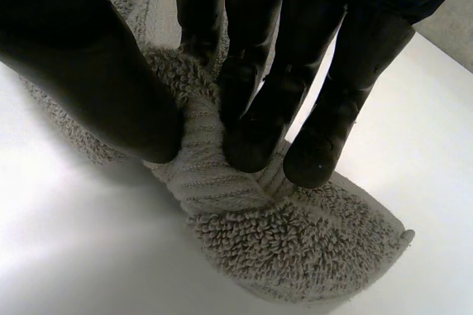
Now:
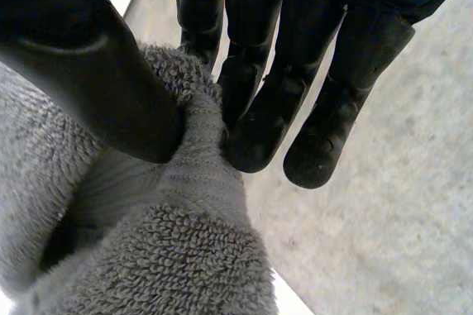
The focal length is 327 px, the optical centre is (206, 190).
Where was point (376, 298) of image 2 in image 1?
out of view
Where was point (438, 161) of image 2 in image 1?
out of view
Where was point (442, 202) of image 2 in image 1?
out of view
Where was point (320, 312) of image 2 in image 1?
out of view
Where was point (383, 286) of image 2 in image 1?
out of view
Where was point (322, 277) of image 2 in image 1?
out of view
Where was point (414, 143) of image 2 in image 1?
out of view
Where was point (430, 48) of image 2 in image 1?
out of view
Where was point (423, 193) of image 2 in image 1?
out of view
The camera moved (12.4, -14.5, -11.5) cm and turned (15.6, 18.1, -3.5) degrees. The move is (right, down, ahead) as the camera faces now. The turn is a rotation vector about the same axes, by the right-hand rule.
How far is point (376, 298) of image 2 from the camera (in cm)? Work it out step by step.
Match in image 1: out of view, so can't triangulate
Estimated depth ≈ 62.5 cm
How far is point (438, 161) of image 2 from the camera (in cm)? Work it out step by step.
Match in image 1: out of view, so can't triangulate
Estimated depth ≈ 55.8 cm
